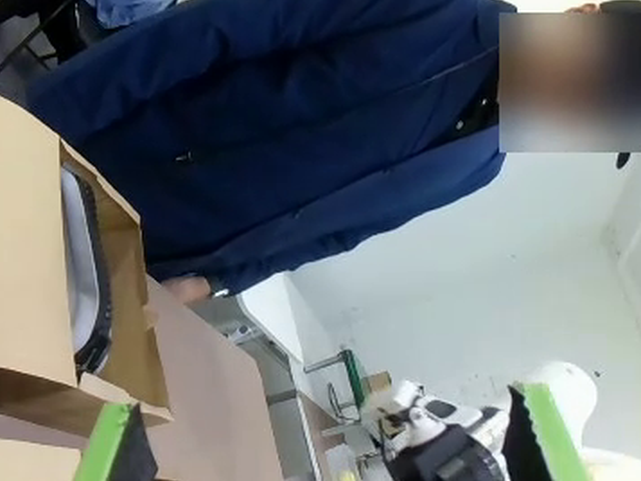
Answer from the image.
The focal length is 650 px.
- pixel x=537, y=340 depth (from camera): 12ft
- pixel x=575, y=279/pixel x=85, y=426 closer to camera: pixel x=85, y=426
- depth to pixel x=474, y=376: 12ft
